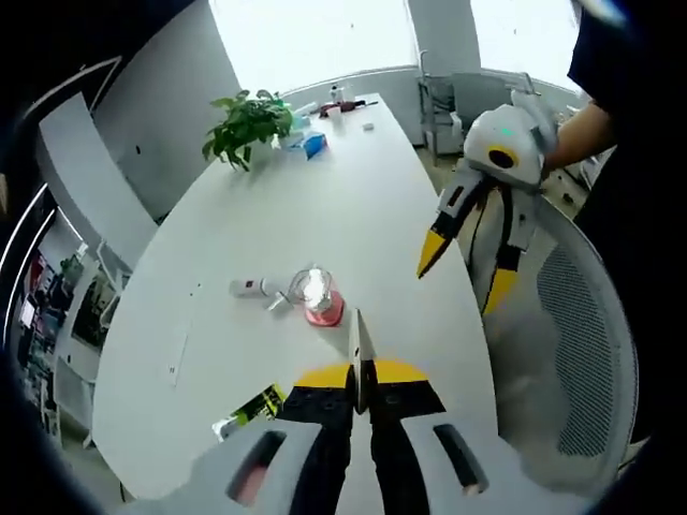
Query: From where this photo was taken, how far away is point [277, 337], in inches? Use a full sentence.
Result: Point [277, 337] sits 13.9 inches from the camera.
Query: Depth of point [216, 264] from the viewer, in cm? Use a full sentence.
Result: In camera coordinates, point [216, 264] has a depth of 51.7 centimeters.
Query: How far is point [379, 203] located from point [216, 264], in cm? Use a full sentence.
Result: Going straight from point [379, 203] to point [216, 264] covers 43.7 centimeters.
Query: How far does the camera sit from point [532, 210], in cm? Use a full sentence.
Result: The range from the camera to point [532, 210] is 15.9 centimeters.
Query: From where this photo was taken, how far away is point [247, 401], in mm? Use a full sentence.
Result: Point [247, 401] lies at roughly 285 millimeters from the camera.
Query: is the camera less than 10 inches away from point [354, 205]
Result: No.
